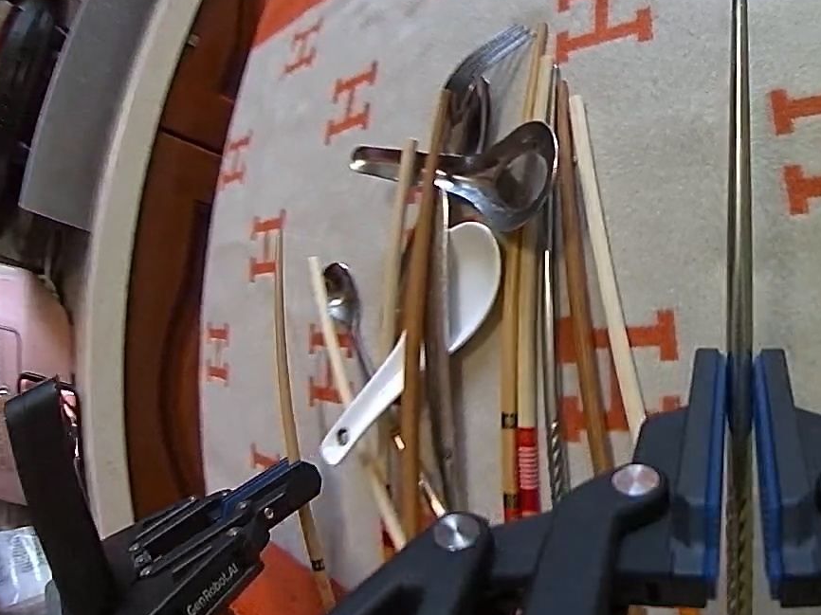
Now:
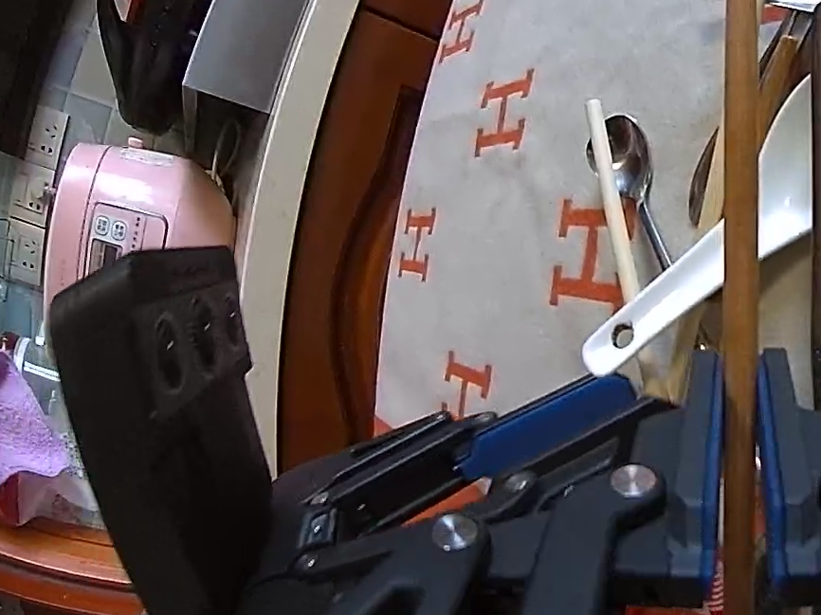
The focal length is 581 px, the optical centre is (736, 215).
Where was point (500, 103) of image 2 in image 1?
[264, 237]
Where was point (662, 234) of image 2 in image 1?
[367, 355]
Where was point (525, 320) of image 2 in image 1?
[295, 419]
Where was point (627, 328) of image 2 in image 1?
[345, 431]
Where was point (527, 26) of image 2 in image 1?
[280, 168]
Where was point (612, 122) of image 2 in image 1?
[329, 270]
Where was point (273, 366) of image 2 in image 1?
[121, 464]
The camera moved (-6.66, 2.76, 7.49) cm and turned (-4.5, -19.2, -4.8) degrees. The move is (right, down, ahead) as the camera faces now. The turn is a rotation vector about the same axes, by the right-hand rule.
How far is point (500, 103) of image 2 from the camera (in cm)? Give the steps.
Same point in image 1: (264, 237)
Lens distortion: too large to triangulate
Estimated depth ≈ 29.4 cm
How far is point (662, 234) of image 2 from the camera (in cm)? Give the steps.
Same point in image 1: (367, 355)
Lens distortion: too large to triangulate
Estimated depth ≈ 20.3 cm
